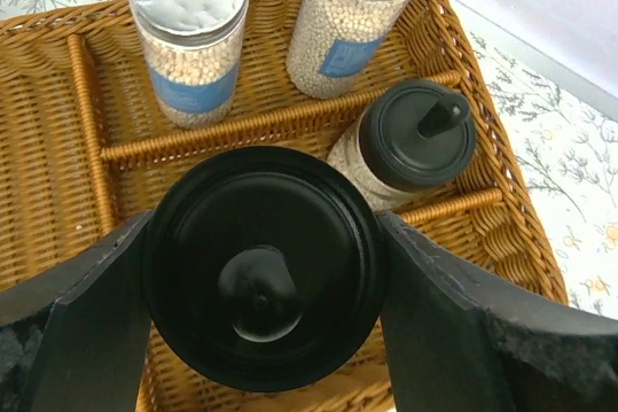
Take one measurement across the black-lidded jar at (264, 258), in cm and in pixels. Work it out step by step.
Actual size ≈ 6.1 cm
Endpoints: (264, 146), (264, 391)
Apparent size = 391 − 146 = 245 px
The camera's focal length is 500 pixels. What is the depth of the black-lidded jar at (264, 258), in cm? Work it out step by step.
Depth = focal length × actual size ÷ apparent size = 500 × 6.1 ÷ 245 = 12.4 cm
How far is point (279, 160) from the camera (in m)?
0.128
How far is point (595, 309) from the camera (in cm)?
38.2
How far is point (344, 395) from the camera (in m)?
0.290
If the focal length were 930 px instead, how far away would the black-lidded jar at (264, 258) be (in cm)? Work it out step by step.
Depth = focal length × actual size ÷ apparent size = 930 × 6.1 ÷ 245 = 23.2 cm
